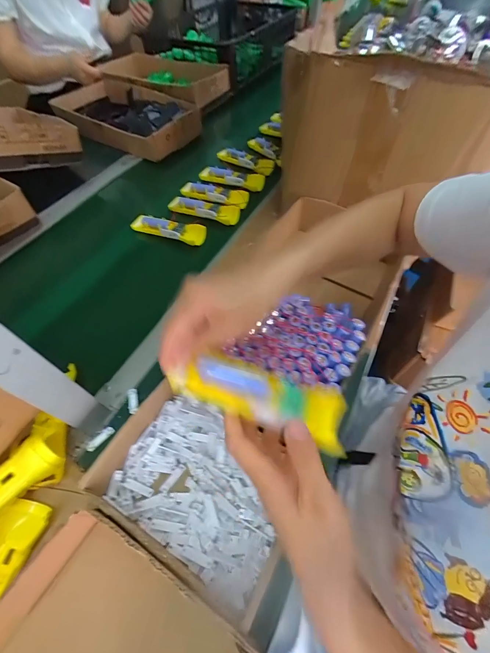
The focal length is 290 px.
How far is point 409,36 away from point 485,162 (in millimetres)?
219

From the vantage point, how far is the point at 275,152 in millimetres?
724

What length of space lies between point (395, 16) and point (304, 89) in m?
0.952

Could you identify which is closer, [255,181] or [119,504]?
[119,504]

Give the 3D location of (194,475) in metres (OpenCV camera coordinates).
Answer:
(-0.064, 0.189, 0.371)

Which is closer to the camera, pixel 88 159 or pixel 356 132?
pixel 356 132

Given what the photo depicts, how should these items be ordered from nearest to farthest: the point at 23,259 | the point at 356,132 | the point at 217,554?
the point at 217,554
the point at 356,132
the point at 23,259

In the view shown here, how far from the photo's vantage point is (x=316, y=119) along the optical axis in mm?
553

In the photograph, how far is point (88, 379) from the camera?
78.2cm

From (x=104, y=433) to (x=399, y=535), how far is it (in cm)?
36.0

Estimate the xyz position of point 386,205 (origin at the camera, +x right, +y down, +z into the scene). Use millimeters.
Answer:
(164, -139, 339)

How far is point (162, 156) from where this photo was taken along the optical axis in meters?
0.752

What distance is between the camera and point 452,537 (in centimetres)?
20.2

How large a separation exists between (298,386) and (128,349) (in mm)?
581

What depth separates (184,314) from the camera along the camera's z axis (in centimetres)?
25.6

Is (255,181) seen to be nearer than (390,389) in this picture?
No

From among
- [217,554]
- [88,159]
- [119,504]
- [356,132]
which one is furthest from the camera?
[88,159]

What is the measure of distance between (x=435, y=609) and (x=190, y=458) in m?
0.271

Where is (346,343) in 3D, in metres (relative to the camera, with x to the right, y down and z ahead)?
(0.140, 0.024, 0.405)

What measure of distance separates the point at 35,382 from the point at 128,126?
0.717 metres

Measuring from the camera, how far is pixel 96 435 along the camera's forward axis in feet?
1.324

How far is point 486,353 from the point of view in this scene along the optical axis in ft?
0.718

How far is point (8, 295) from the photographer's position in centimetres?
67.7
